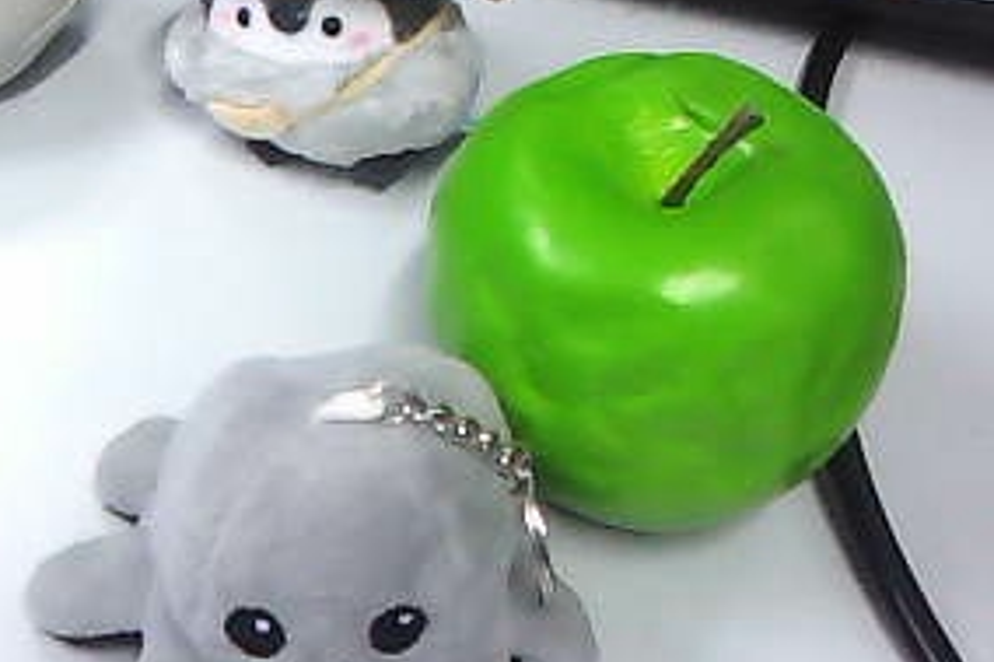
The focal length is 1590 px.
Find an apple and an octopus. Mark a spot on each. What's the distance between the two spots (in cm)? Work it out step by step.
Apple: pixel (670, 253), depth ≈ 24.6 cm
Octopus: pixel (327, 569), depth ≈ 22.6 cm
Gap in the image plane ≈ 6.9 cm
Depth gap = 24.6 - 22.6 = 2.0 cm
Total distance = sqrt(gap in the image plane^2 + depth gap^2) = sqrt(6.9^2 + 2.0^2) = 7.2 cm
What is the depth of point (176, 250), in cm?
33.4
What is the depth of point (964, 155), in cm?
36.4
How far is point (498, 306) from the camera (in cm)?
25.7
